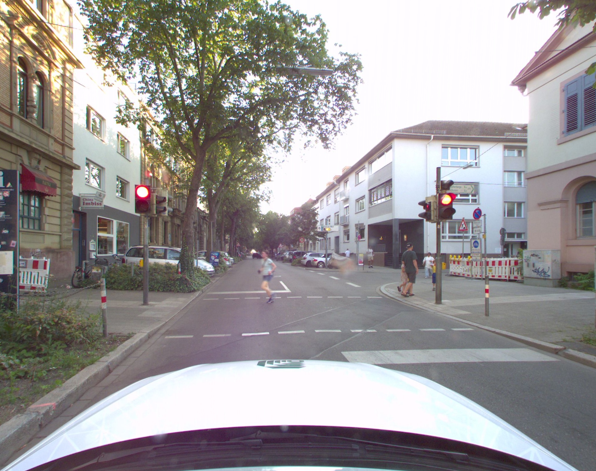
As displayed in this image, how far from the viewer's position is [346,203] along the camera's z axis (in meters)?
35.7

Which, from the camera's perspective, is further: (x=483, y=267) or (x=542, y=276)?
(x=483, y=267)

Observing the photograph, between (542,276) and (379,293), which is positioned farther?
(542,276)

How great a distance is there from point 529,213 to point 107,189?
21205 mm

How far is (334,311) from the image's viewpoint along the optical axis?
23.3 ft

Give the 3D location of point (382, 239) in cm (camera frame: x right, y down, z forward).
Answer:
(820, 47, 2926)

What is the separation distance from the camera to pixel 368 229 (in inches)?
1150

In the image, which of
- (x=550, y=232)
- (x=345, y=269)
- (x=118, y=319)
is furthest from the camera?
(x=345, y=269)

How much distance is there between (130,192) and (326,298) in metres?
17.0

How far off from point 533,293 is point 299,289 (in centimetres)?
756

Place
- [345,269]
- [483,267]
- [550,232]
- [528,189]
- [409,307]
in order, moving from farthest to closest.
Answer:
1. [345,269]
2. [483,267]
3. [528,189]
4. [550,232]
5. [409,307]

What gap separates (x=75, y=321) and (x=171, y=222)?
27445 mm

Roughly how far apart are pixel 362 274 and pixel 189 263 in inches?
421

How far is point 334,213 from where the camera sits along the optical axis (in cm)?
4095

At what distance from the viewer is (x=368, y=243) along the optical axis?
29.1m

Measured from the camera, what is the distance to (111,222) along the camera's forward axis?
16.7 meters

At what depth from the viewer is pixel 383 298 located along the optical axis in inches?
365

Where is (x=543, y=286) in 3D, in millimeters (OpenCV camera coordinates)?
(9197, 1931, 11480)

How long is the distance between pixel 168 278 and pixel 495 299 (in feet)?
34.7

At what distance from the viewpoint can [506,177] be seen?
2548 centimetres

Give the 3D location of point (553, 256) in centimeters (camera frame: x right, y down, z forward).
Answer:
(946, 81, 1147)

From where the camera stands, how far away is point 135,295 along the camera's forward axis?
8.54 meters

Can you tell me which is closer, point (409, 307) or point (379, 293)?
point (409, 307)
